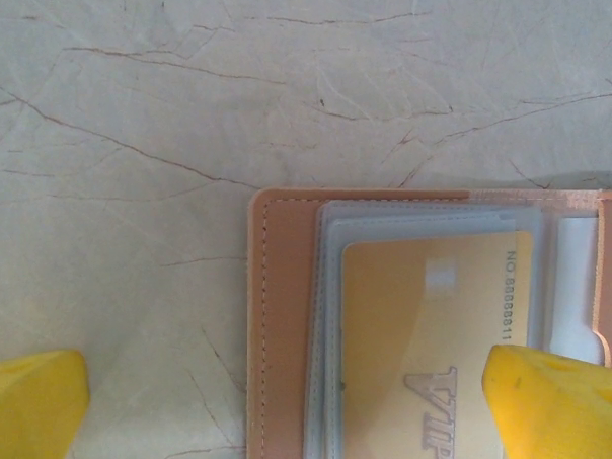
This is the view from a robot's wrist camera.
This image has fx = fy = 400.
### how much the gripper must go left-right, up-down and front-back for touching the card holder at (283, 317) (centimetres)? Just the number. Use signs: + is right and up and forward.
(0.0, 0.6, 1.0)

### Tell the distance of the fingers tips to the gold credit card at (430, 348). (in centimetres) Just the number.
3.8

